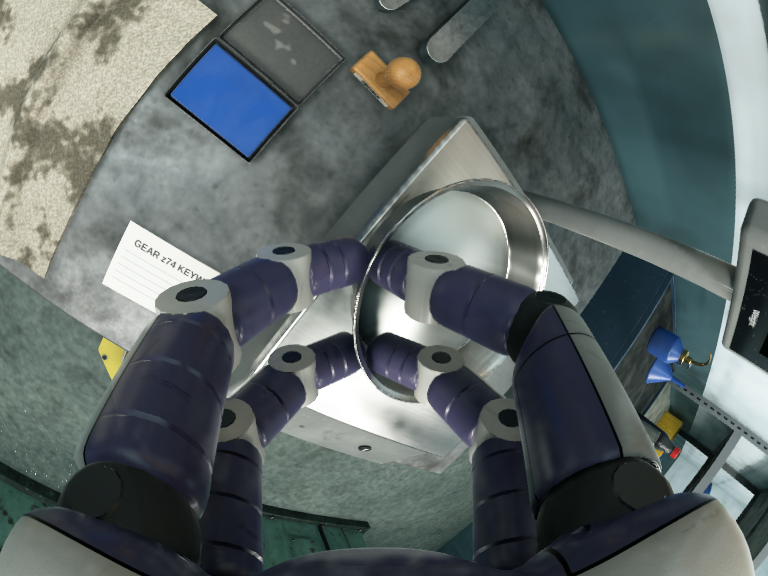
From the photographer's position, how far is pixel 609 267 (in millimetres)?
645

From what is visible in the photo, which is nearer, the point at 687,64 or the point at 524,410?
the point at 524,410

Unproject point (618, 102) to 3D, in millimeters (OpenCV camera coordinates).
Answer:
(370, -292, 419)

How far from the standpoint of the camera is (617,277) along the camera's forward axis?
0.758m

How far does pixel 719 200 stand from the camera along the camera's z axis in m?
0.380

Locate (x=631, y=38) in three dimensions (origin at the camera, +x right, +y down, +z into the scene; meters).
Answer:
(0.322, -0.325, 0.299)

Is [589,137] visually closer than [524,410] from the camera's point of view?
No

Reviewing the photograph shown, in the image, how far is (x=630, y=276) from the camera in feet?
2.402

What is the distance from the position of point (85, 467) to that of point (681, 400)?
76.24 inches

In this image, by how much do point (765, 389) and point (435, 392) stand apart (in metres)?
1.138

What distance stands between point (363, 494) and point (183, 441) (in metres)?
2.414

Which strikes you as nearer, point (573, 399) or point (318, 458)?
point (573, 399)

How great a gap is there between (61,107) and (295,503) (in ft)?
7.335

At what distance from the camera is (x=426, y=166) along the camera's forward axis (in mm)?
277

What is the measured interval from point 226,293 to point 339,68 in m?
0.297

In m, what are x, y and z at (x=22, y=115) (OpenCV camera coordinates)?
(-0.333, -0.159, 0.174)

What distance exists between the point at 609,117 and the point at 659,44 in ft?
0.645

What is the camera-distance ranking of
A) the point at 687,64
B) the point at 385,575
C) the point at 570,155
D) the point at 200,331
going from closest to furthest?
the point at 385,575 < the point at 200,331 < the point at 687,64 < the point at 570,155

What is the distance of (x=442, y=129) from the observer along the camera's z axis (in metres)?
0.311

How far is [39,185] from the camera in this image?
21.8 centimetres

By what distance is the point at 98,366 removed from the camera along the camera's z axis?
42.63 inches

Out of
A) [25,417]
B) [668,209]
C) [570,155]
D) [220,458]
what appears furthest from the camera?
[25,417]

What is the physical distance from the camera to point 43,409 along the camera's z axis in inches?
39.53
